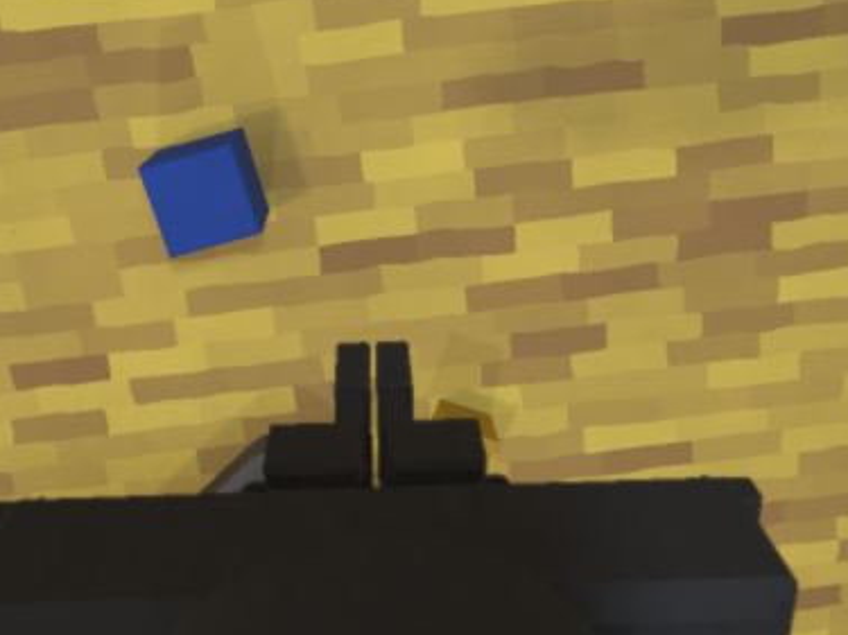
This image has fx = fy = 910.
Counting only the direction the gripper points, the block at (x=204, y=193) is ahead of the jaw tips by 119 mm.
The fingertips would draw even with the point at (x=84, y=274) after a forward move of 147 mm.
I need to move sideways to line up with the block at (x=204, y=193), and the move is 52 mm left.
